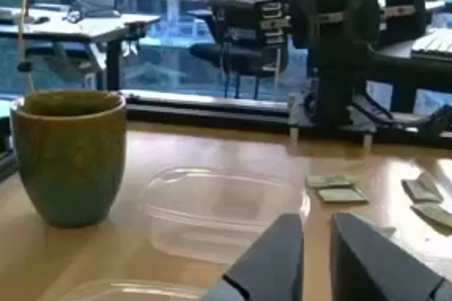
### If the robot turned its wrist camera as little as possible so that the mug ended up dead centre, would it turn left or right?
left

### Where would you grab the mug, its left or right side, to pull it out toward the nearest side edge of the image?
left

